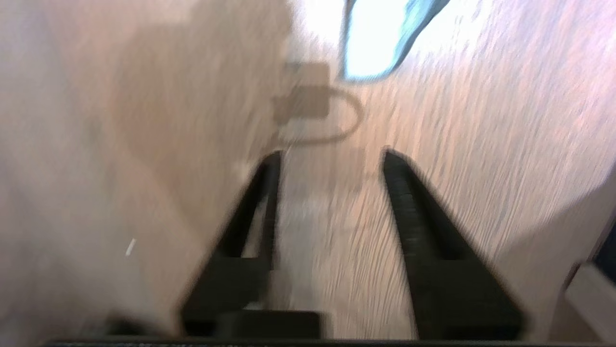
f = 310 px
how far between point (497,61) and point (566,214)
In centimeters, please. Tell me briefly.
20.3 cm

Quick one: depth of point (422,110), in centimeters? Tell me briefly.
Depth: 33.2 cm.

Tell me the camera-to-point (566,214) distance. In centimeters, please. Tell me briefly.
36.0 cm, roughly.

